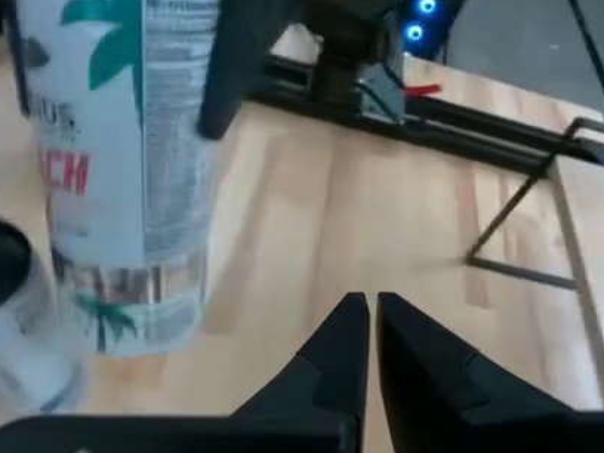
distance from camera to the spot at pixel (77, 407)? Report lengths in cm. 30.9
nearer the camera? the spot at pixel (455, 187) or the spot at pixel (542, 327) spot at pixel (542, 327)
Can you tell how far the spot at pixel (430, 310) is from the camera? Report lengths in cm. 42.0
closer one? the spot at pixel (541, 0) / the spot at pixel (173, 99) spot at pixel (173, 99)
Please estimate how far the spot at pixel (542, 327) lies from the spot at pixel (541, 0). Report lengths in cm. 327.0
